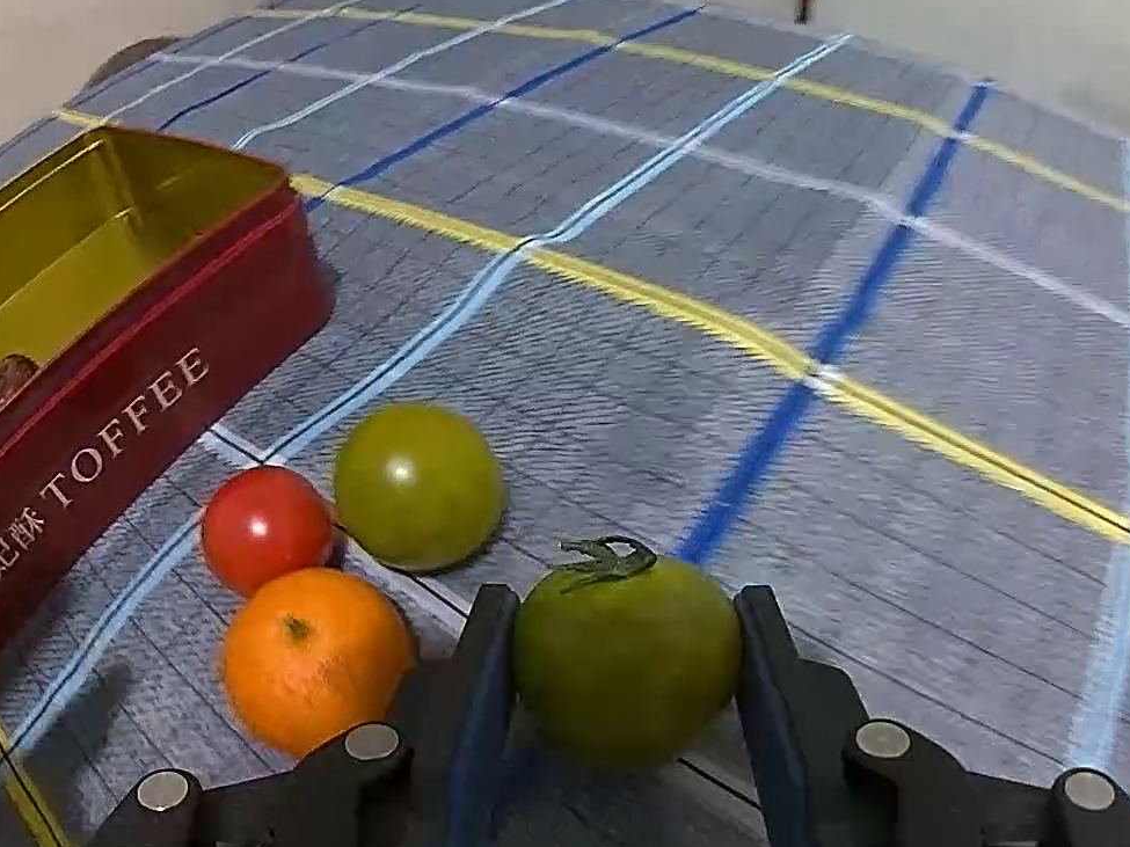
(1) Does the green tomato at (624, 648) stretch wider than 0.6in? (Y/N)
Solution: Y.
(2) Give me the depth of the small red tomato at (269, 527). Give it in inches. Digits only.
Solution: 5.2
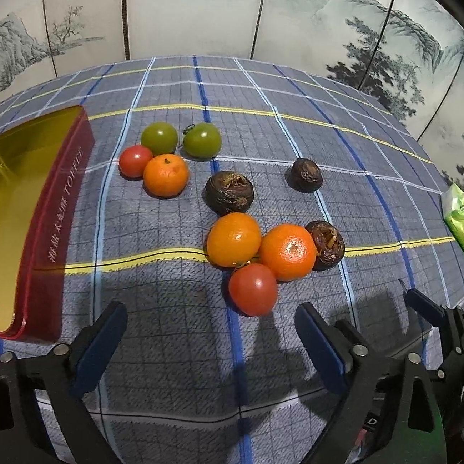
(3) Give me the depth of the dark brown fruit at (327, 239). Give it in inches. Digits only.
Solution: 5.9
